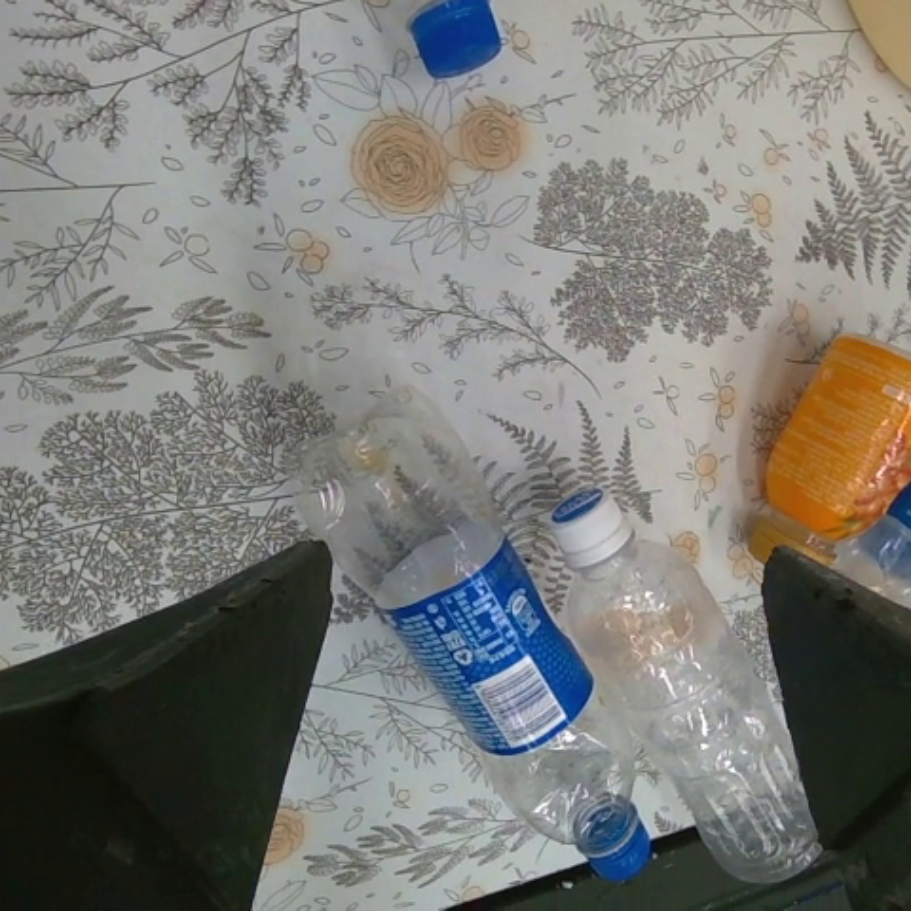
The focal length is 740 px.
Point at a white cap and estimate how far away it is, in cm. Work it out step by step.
Position in the image: (593, 530)
Edges: (573, 494), (605, 557)
Span in pixels = √((605 − 573)² + (557 − 494)²) = 71 px
Real span ≈ 3.0 cm
Depth = focal length × real span / span in pixels = 740 × 3.0 / 71 = 31.3 cm
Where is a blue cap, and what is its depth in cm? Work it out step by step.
Position in the image: (613, 839)
Edges: (586, 857), (642, 825)
Span in pixels = √((642 − 586)² + (857 − 825)²) = 64 px
Real span ≈ 2.8 cm
Depth = focal length × real span / span in pixels = 740 × 2.8 / 64 = 32.4 cm
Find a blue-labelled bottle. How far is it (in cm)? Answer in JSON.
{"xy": [393, 498], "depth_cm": 30.2}
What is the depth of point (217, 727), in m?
0.10
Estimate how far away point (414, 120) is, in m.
0.30
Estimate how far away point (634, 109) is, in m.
0.33
